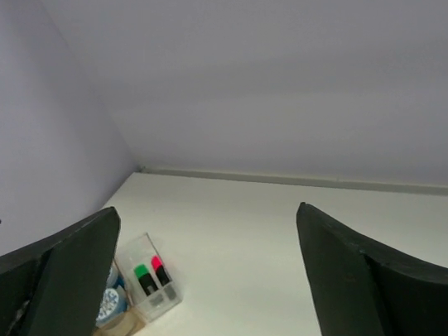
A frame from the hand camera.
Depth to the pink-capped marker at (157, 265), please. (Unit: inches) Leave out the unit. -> 26.1
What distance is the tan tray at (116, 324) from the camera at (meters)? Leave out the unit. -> 0.551
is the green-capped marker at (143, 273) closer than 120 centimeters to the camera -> Yep
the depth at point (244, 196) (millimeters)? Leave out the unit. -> 787
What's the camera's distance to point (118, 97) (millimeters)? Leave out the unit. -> 875
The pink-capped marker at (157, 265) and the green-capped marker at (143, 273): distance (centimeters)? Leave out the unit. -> 3.6
